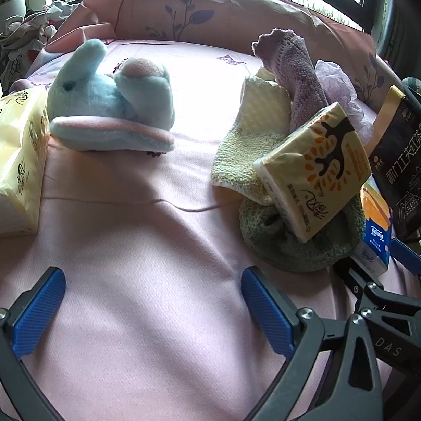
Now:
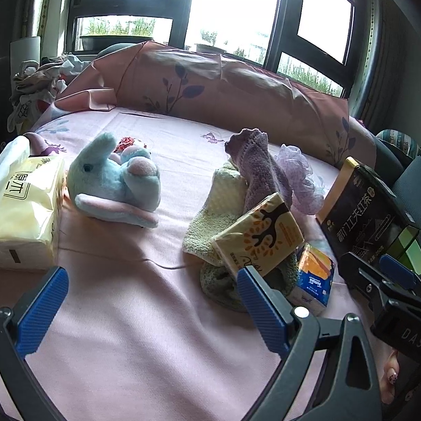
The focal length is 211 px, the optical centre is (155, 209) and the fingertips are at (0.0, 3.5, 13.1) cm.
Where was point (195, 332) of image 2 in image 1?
[234, 307]
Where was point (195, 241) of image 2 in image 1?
[229, 168]
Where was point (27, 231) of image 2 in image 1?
out of view
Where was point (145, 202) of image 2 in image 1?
[152, 117]
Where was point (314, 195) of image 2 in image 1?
[362, 121]
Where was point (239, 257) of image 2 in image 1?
[299, 192]
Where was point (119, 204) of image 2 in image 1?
[111, 120]
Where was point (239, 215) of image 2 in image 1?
[286, 133]
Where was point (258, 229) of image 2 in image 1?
[322, 150]
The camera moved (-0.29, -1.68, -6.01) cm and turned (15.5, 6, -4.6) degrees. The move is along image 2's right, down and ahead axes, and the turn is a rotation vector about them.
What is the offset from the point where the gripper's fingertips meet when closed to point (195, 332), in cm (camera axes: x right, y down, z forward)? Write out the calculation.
In image 1: (234, 307)
Lens distortion: too large to triangulate
Depth ≈ 14.3 cm
Right of the camera ≈ 3.1 cm
Down from the camera ≈ 9.7 cm
From the fingertips = (right, down, depth) - fingertips = (3.1, 9.7, 14.3) - (0.0, 3.5, 13.1) = (3.1, 6.2, 1.2) cm
Would closing now pinch that exact spot? no
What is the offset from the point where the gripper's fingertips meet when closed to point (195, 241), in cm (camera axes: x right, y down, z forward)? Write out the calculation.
In image 1: (229, 168)
Lens distortion: too large to triangulate
Depth ≈ 19.1 cm
Right of the camera = (x - centre x) * depth / focal length = (195 - 155) * 19.1 / 211 = 3.6 cm
Down from the camera = (y - centre y) * depth / focal length = (241 - 209) * 19.1 / 211 = 2.9 cm
From the fingertips = (right, down, depth) - fingertips = (3.6, 2.9, 19.1) - (0.0, 3.5, 13.1) = (3.6, -0.6, 6.0) cm
Would closing now pinch that exact spot? no
